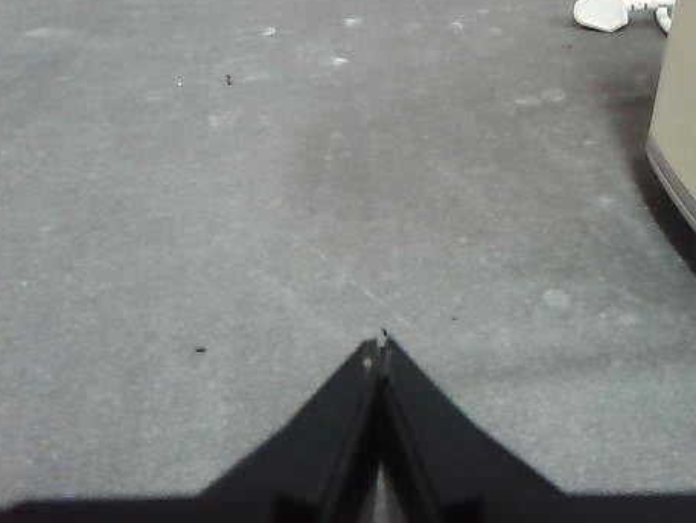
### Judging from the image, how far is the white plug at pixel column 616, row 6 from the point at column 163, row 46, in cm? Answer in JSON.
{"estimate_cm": 33.2}

